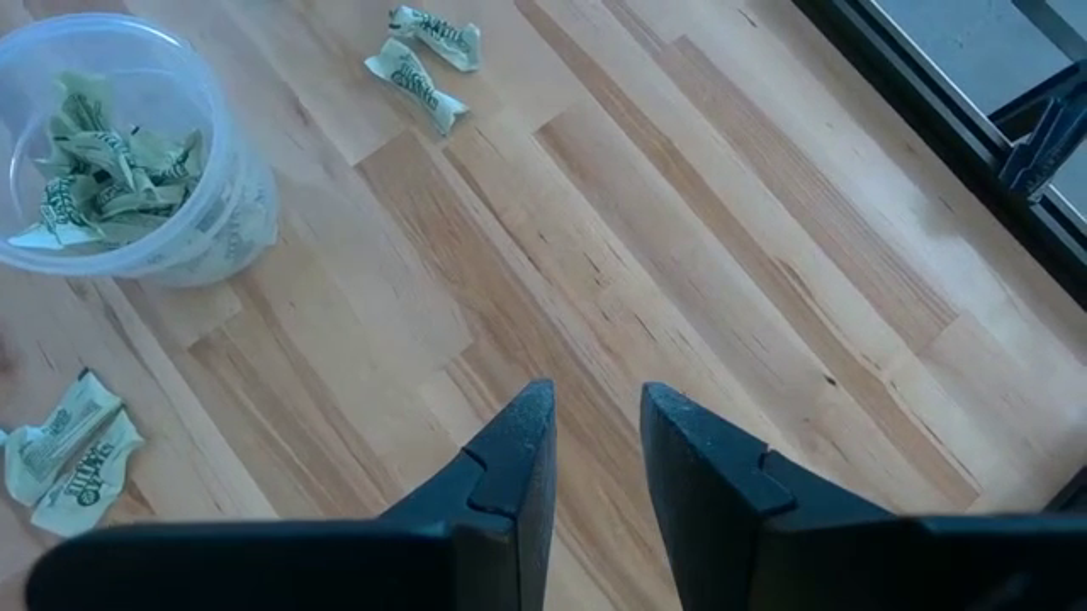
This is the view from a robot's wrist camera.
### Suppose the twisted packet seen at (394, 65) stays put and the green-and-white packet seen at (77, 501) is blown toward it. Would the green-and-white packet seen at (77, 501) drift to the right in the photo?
yes

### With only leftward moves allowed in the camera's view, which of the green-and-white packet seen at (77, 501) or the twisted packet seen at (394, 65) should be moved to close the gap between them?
the twisted packet

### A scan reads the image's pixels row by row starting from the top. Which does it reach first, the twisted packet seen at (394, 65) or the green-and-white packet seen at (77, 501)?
the twisted packet

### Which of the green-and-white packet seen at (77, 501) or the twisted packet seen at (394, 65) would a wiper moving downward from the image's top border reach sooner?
the twisted packet

